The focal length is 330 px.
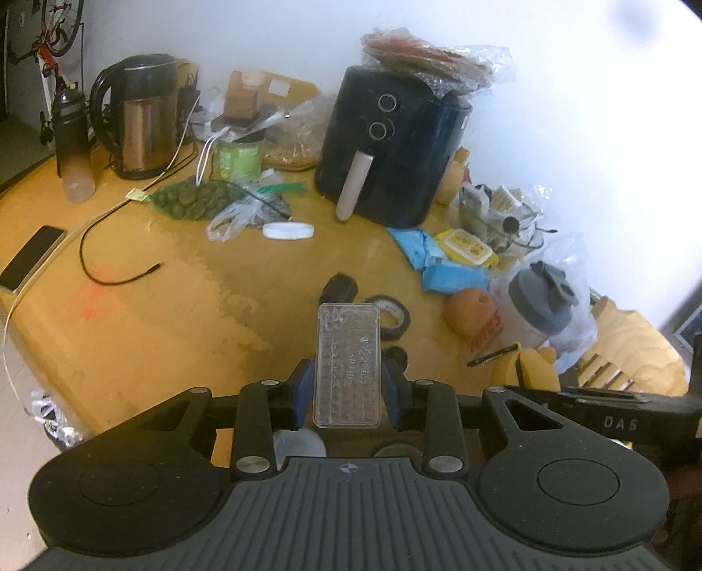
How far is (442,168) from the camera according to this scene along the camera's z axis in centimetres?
58.6

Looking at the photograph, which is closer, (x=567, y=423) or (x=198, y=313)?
(x=567, y=423)

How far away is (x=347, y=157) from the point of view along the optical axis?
57.5 cm

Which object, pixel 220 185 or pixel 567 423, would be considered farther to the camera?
pixel 220 185

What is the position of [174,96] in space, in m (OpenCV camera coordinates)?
(-0.363, -0.412, 0.523)

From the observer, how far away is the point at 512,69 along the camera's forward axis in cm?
46.3

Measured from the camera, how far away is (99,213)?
472 mm

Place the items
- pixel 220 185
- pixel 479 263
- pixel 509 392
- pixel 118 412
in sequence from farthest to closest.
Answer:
1. pixel 479 263
2. pixel 220 185
3. pixel 118 412
4. pixel 509 392

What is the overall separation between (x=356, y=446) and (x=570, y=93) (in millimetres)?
951

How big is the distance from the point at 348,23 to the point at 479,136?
518mm

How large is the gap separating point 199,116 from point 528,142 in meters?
0.885

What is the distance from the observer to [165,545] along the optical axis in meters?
0.035

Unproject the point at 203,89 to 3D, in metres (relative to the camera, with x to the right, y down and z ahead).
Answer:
(-0.565, -0.799, 1.006)

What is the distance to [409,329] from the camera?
0.481 metres

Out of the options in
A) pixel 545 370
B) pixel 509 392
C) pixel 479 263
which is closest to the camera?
pixel 509 392

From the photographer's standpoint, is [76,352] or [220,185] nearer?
[76,352]

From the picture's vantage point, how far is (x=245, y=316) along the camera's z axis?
42.1 centimetres

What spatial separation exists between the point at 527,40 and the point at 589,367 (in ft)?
2.724

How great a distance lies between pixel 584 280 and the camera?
49.1 centimetres

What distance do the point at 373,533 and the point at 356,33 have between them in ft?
3.482

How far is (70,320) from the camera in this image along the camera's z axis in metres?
0.327

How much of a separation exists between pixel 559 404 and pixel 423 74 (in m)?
0.488

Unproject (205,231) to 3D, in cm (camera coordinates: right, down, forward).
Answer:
(-24.1, -10.5, 51.0)
